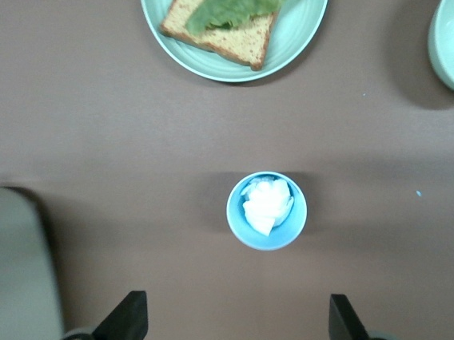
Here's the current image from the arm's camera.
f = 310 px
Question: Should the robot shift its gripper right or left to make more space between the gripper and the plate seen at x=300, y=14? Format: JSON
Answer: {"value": "left"}

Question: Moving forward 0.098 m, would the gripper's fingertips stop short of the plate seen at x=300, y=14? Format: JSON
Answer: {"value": true}

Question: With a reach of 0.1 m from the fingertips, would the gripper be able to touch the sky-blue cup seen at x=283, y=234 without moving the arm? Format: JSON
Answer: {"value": false}

